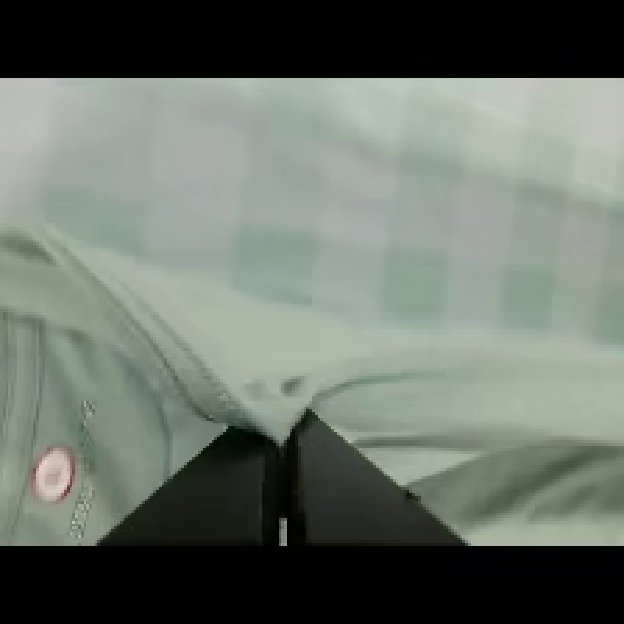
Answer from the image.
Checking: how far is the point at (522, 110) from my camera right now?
0.342 m

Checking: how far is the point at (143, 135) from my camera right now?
0.258 m

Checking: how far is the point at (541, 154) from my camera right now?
0.351 m

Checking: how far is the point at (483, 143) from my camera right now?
0.334 m

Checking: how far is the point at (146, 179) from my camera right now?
0.260 m

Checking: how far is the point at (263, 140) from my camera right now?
0.281 m

